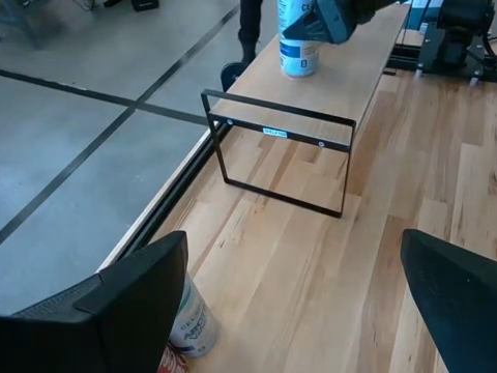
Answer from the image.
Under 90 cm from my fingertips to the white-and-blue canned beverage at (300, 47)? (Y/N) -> Y.
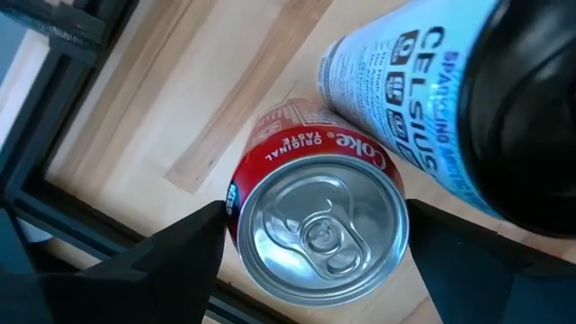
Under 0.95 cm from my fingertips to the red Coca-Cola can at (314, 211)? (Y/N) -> N.
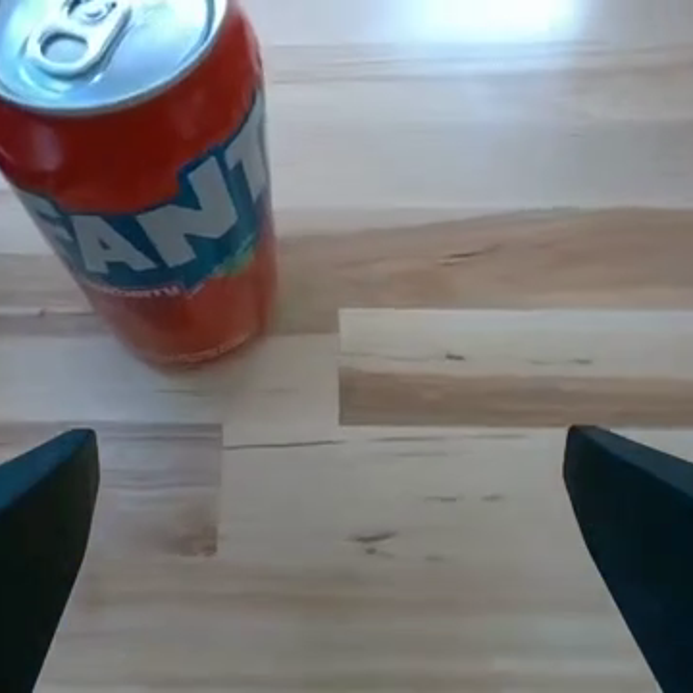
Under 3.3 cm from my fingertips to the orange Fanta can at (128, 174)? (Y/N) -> N.
